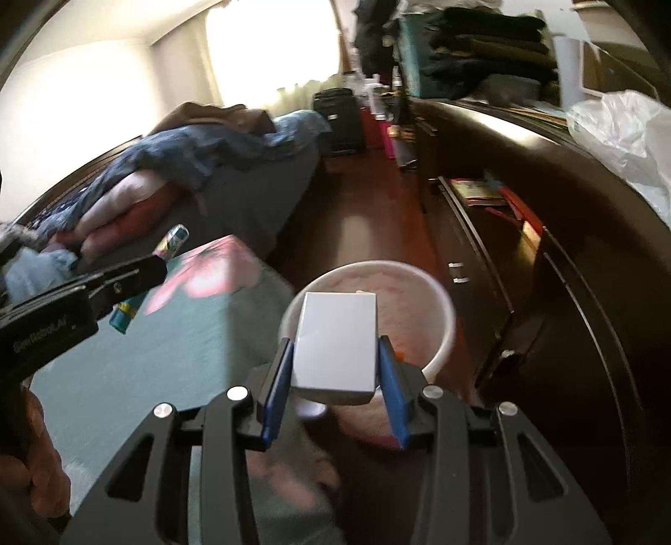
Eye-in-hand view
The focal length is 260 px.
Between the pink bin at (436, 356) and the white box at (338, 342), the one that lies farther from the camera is the pink bin.
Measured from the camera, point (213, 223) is 67.2 cm away.
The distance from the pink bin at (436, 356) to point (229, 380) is 20.3 cm.
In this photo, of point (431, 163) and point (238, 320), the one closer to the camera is point (238, 320).
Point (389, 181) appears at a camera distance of 178.7 cm.
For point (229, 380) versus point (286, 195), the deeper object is point (286, 195).
